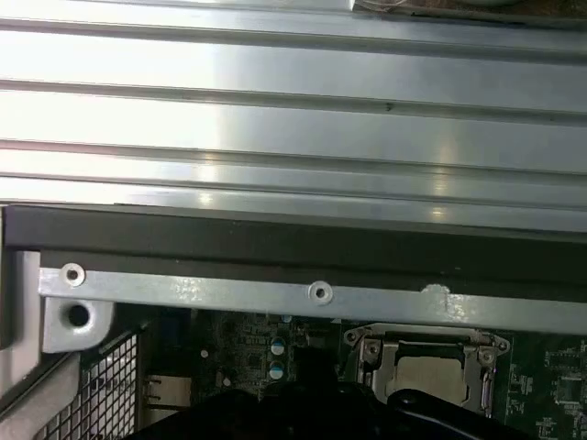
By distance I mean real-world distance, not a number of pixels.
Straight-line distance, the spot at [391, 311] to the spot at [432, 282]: 10 mm.
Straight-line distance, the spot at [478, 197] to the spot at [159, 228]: 236 mm.
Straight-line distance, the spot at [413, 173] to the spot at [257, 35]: 140 mm.
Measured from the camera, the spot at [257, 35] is 238 mm away.
